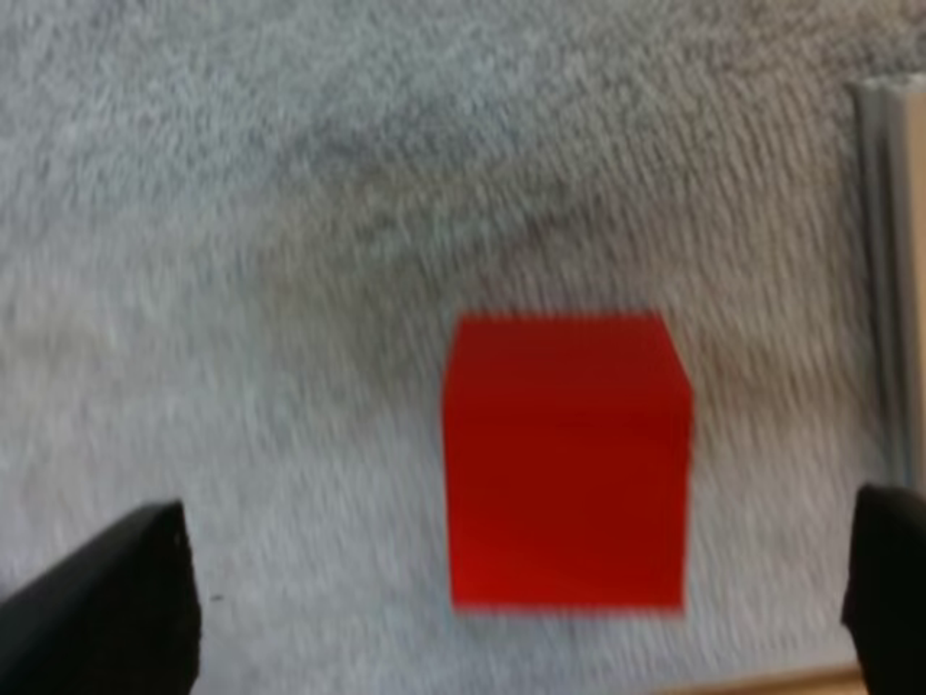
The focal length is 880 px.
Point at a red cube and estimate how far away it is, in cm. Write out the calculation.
Location: (565, 456)
Edges: (444, 463), (689, 463)
Size in pixels = 689 − 444 = 245 px
True size ≈ 3.6 cm
Depth = focal length × true size ÷ size in pixels = 880 × 3.6 ÷ 245 = 12.9 cm
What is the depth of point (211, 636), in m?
0.203
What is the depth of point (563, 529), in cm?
13.3
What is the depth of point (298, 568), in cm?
19.6
